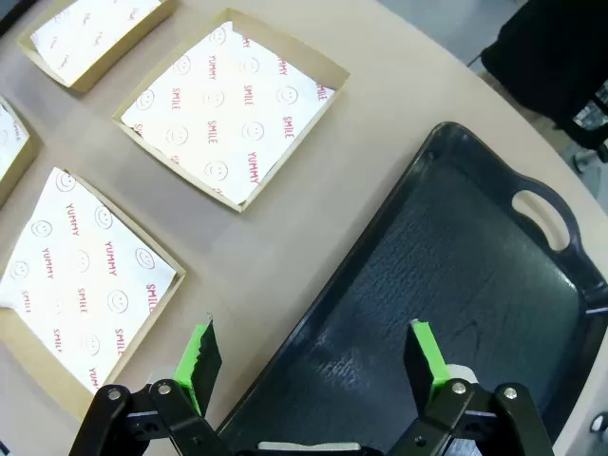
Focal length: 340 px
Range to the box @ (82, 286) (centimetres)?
22.7 centimetres.

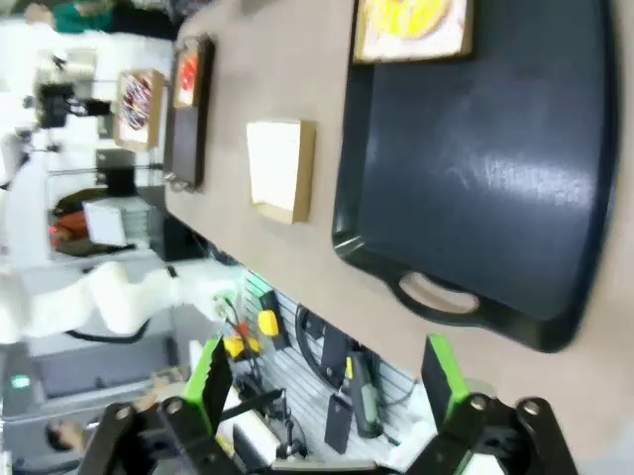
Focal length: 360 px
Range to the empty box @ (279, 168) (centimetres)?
51.6 centimetres.

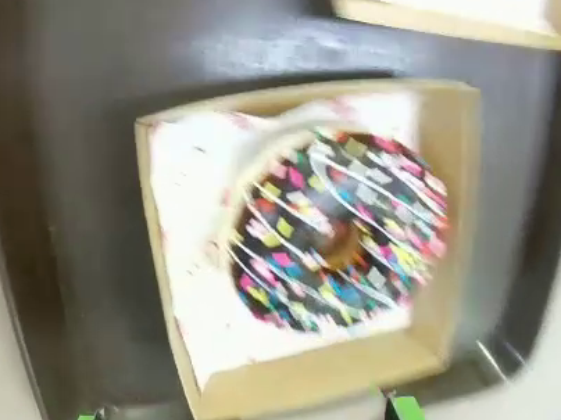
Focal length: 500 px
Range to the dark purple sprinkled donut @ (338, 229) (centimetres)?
19.5 centimetres.

